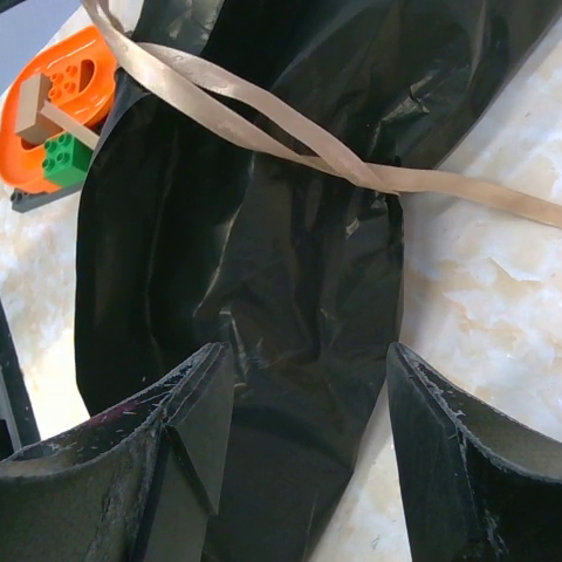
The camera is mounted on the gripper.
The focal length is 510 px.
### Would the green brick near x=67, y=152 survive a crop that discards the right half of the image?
yes

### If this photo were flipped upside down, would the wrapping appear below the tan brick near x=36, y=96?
no

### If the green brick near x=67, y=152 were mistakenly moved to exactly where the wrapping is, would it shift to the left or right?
right

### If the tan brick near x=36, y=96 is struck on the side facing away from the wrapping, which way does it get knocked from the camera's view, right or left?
right

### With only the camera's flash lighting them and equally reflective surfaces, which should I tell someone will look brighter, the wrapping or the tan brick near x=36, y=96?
the wrapping

